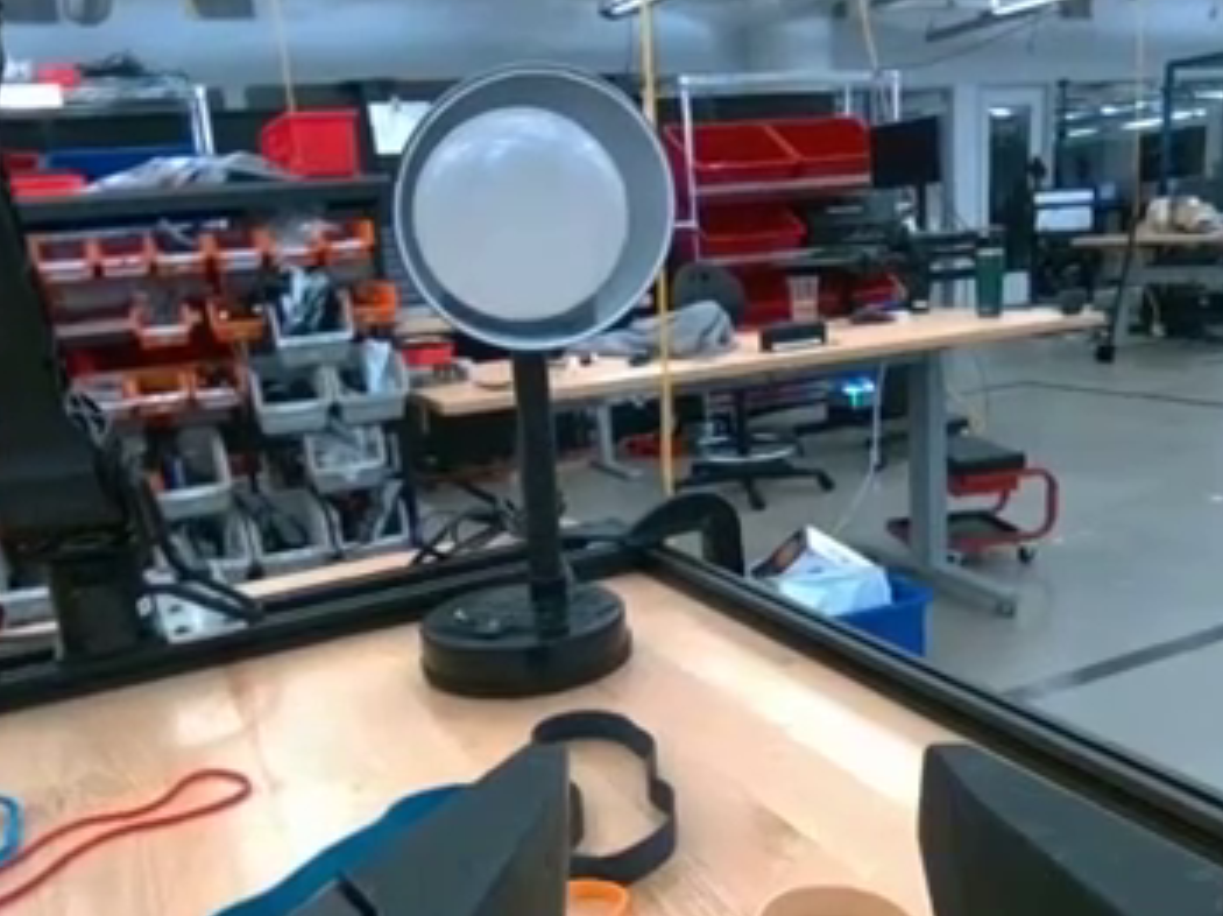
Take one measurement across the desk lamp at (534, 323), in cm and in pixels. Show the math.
Physical span ≈ 31.6 cm
Endpoints: (534, 68), (534, 693)
Span in pixels = 693 − 68 = 625 px
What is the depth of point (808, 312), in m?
3.135
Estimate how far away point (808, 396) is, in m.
3.701
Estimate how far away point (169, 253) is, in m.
2.094
